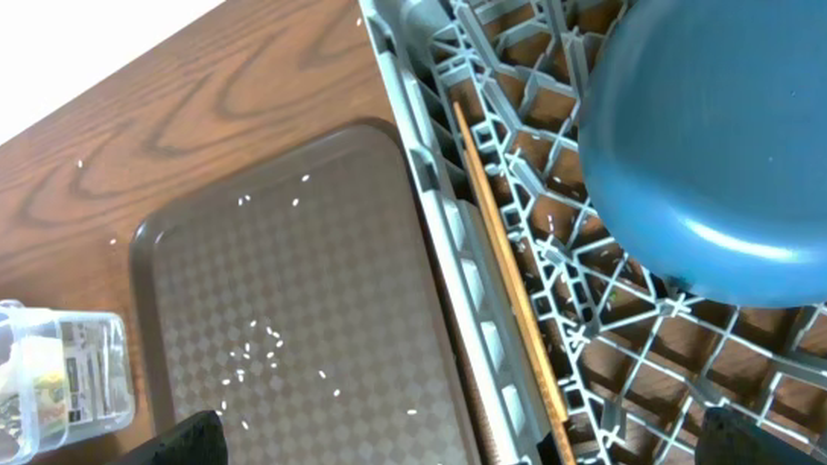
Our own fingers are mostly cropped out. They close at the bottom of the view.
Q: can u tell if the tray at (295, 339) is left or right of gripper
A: left
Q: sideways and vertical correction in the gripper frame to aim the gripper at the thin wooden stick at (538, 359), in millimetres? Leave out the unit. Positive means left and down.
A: [-48, 119]
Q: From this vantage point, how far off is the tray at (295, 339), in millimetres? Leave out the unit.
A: 420
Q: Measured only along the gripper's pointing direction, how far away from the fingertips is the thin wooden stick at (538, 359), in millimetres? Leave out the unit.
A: 204
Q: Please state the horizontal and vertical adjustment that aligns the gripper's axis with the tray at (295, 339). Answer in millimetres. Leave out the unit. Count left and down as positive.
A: [146, 156]
